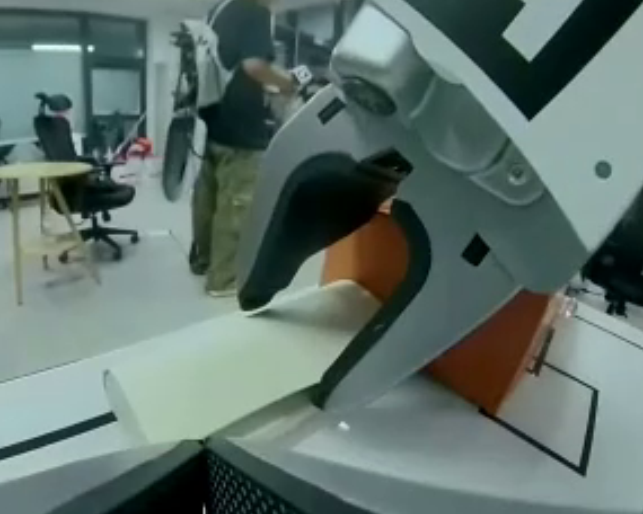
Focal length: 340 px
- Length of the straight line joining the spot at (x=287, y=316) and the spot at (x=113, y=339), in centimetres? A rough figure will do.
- Looks like 154 cm.
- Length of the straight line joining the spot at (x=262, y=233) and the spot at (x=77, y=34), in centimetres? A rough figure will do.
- Looks like 543 cm.
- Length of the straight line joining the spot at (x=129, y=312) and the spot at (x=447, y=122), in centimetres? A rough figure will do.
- Looks like 183 cm.
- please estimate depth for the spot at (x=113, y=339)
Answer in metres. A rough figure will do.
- 1.36 m from the camera.
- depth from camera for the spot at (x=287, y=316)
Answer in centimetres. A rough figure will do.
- That's 19 cm.
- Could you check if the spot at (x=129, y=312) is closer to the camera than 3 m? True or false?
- true
